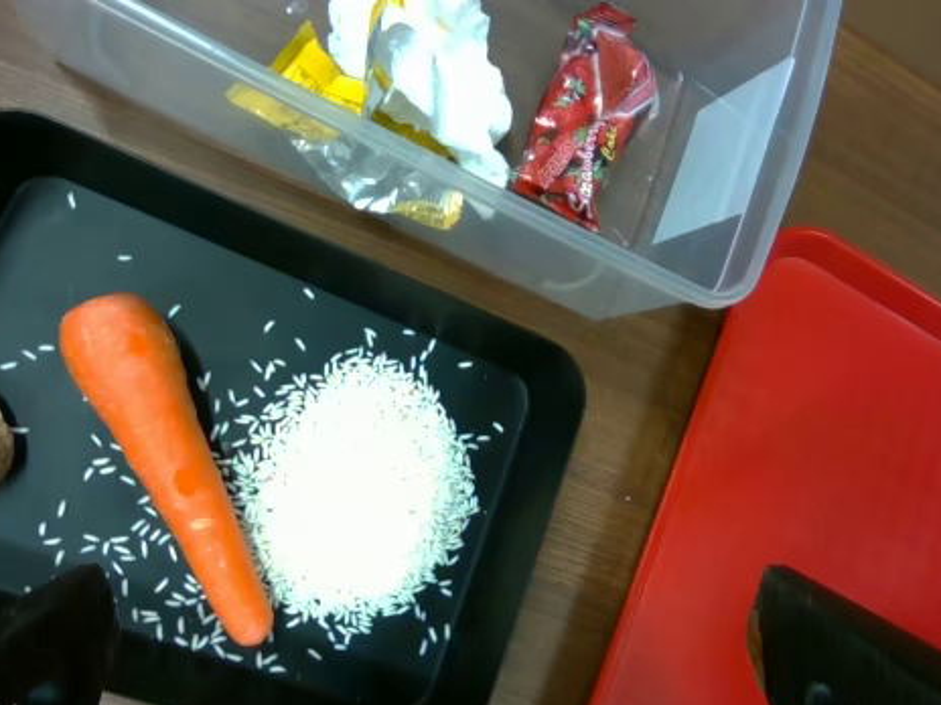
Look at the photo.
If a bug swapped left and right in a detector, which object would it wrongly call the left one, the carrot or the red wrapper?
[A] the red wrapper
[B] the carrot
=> A
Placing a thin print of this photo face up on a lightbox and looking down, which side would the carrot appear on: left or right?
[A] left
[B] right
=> A
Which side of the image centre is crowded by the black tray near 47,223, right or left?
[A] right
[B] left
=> B
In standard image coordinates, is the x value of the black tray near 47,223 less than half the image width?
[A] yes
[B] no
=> A
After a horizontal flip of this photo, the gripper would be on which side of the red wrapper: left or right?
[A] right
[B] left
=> A
